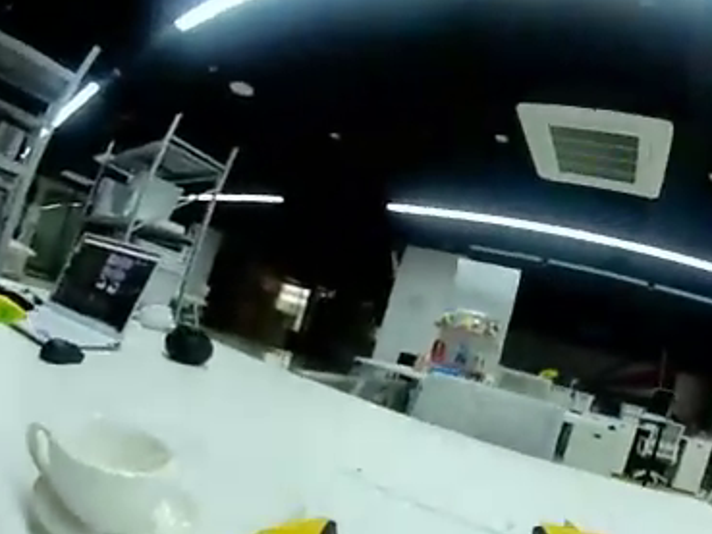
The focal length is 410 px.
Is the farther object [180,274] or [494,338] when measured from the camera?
[494,338]

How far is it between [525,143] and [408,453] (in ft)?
8.693

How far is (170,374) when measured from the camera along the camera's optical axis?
2.662 feet

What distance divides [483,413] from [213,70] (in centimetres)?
335.2

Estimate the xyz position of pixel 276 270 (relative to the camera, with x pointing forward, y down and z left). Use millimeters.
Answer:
(5919, 34, 1163)

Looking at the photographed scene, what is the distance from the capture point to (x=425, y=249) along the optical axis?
596.3cm

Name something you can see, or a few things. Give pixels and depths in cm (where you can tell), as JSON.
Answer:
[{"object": "laptop", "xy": [99, 290], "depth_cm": 92.4}, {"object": "cup", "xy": [103, 461]}, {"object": "mouse", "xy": [60, 347]}]

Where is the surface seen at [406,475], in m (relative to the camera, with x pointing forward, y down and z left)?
(0.577, 0.326, -0.071)

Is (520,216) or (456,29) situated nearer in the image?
(456,29)

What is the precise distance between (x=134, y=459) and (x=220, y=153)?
492.0cm

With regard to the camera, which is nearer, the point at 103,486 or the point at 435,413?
the point at 103,486

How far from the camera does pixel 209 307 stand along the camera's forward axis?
5.818 meters

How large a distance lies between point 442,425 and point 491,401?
6.49 inches

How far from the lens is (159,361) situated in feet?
2.984

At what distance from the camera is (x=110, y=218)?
2852 mm

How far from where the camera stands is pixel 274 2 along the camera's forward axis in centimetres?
216.7

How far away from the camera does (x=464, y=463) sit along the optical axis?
0.718m

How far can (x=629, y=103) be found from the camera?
1813 mm
